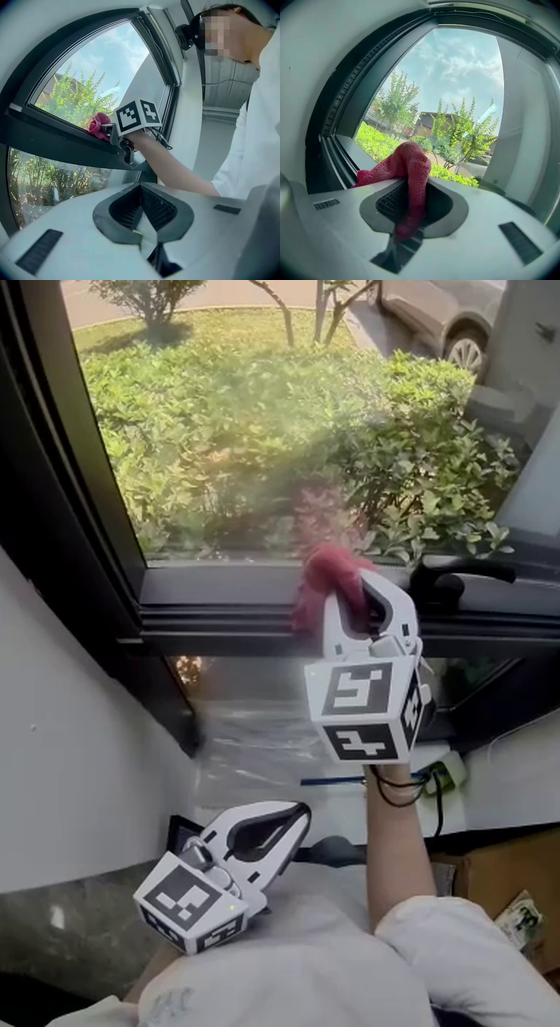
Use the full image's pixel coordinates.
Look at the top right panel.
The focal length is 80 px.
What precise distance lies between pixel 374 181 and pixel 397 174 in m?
0.03

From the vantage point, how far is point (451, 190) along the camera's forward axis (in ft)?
0.22

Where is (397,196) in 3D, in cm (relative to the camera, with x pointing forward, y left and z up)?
(7.5, 2.3, -6.0)

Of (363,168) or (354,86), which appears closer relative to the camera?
(363,168)

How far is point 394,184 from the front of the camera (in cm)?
7.8

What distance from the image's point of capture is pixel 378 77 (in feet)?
0.63

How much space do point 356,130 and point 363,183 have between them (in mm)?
193

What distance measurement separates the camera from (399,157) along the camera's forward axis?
0.10m

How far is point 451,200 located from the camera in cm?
5.5

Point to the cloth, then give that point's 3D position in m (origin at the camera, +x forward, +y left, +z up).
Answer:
(410,175), at (0.085, 0.010, -0.039)

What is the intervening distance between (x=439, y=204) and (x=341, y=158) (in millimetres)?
166

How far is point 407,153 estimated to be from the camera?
99mm

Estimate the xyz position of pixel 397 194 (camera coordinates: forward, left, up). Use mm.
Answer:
(75, 22, -57)

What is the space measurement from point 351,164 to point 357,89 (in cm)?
18.4

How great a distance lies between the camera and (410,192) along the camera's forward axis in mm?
81

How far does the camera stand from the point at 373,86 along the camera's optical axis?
0.630ft

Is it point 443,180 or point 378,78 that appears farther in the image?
point 378,78

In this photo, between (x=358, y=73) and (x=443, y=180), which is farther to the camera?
(x=358, y=73)
